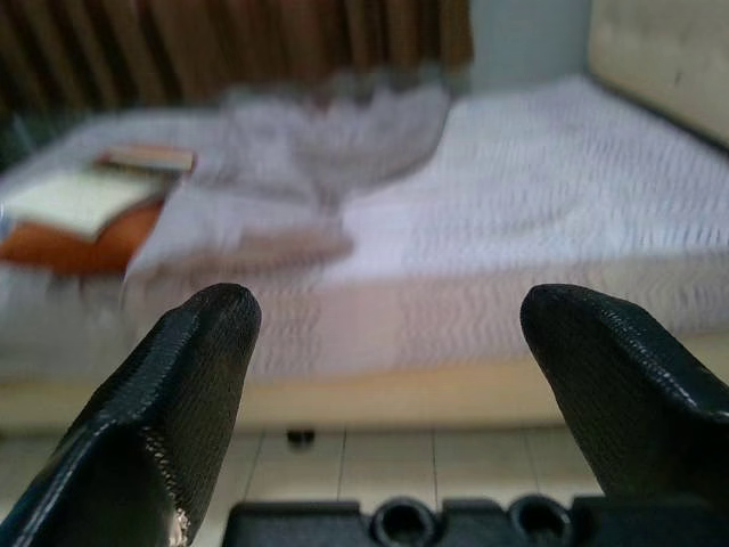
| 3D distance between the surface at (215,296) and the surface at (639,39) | 125.6 centimetres |
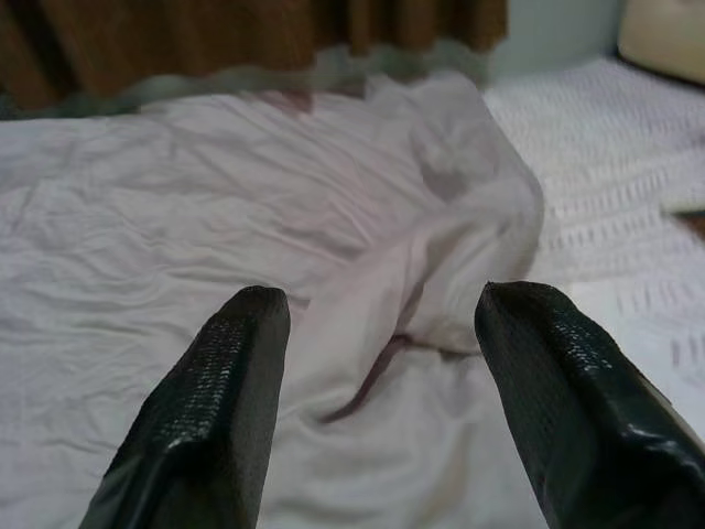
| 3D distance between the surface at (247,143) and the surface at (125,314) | 44.7 centimetres |
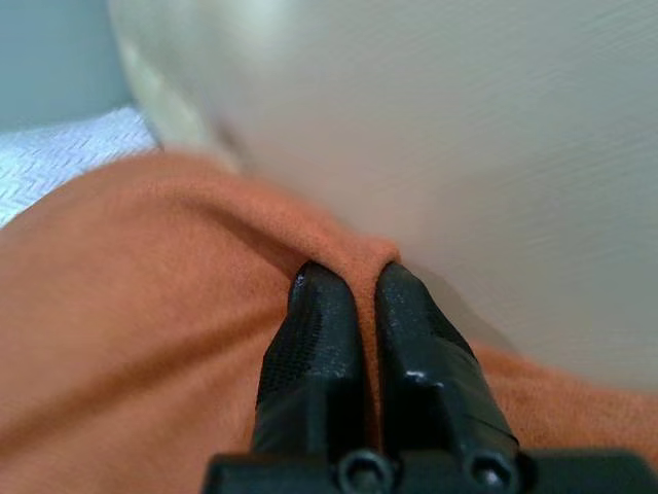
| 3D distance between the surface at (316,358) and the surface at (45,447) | 6.3 centimetres |
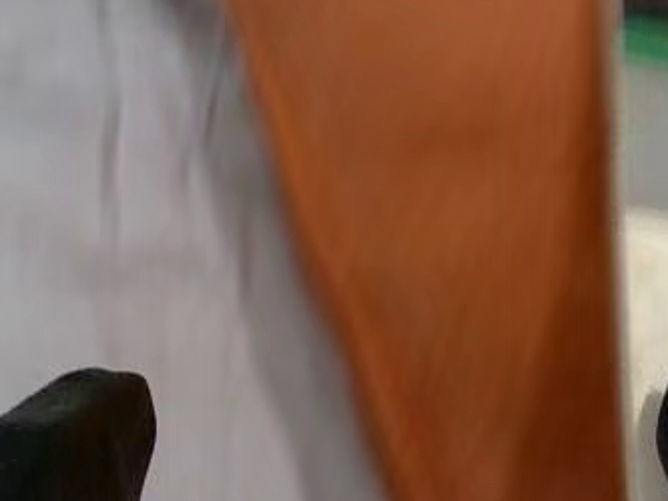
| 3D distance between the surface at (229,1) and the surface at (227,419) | 11.8 centimetres |
